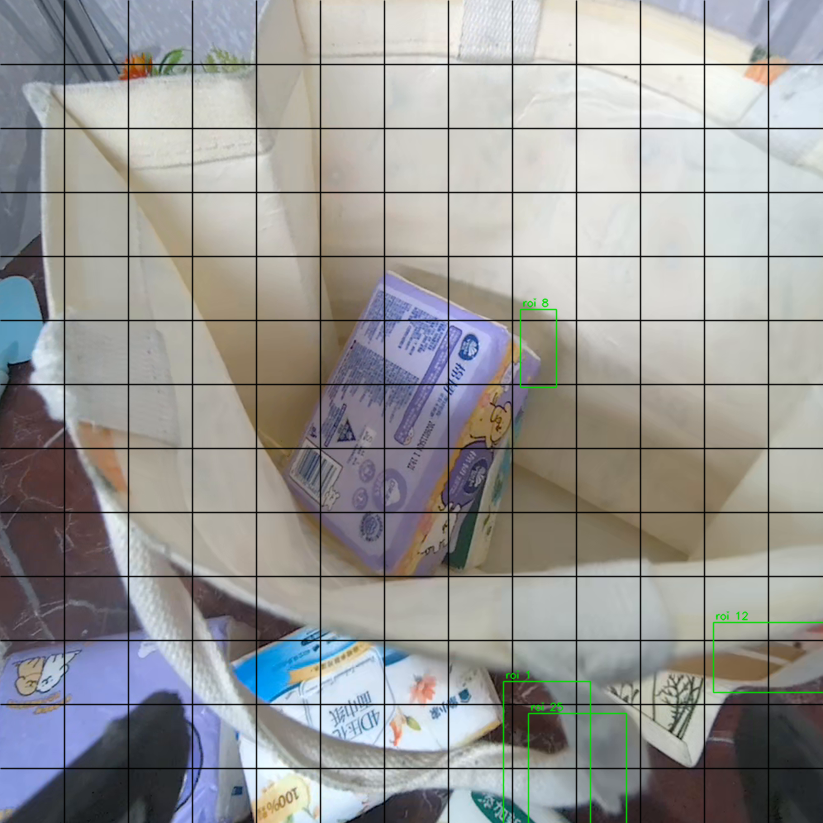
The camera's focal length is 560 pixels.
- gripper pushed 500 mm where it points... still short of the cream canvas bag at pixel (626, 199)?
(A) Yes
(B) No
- B
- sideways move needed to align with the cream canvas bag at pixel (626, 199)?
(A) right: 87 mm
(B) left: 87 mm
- A
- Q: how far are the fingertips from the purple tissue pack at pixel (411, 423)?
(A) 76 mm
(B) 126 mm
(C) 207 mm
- C
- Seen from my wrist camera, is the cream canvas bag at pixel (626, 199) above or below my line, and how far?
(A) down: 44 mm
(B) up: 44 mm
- B
